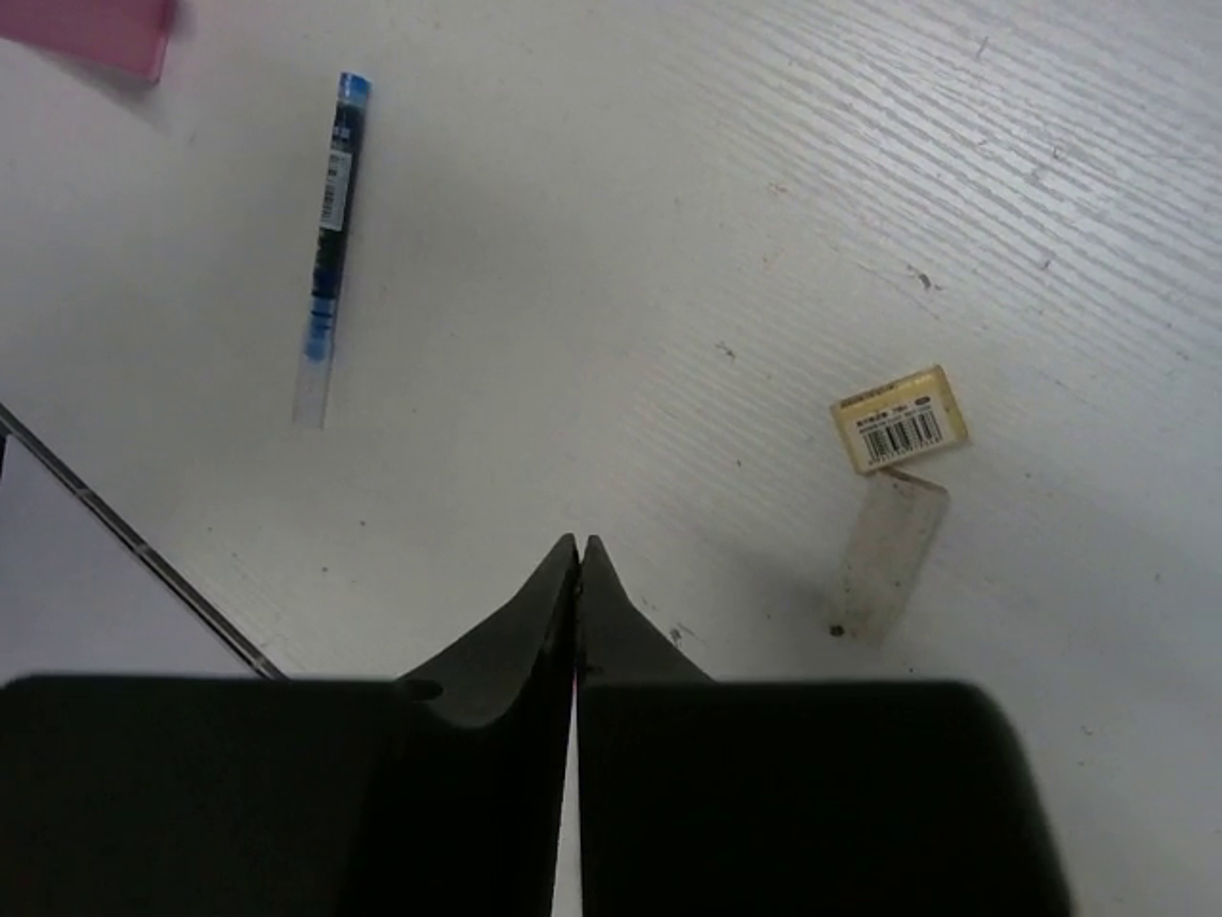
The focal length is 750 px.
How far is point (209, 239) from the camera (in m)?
0.336
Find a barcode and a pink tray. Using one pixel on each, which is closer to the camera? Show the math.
Barcode: pixel (909, 434), depth ≈ 21.2 cm
Pink tray: pixel (117, 33), depth ≈ 31.2 cm
Depths: 21.2 < 31.2
Closer to the camera: barcode
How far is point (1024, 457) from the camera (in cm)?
21.1
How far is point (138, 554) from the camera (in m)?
0.399
